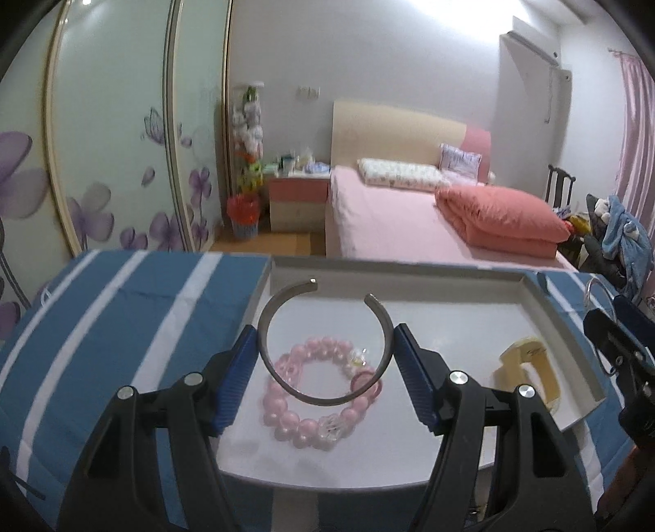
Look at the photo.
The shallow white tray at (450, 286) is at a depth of 26.0 centimetres.
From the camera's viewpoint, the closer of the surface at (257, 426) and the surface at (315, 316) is the surface at (257, 426).
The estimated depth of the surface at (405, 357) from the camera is 9.6 centimetres.
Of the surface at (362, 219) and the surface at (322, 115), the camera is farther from the surface at (322, 115).
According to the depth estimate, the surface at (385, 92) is 162.8 centimetres from the camera.
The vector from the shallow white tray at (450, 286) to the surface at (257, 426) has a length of 23.7 centimetres.
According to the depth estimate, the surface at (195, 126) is 125.8 centimetres from the camera.
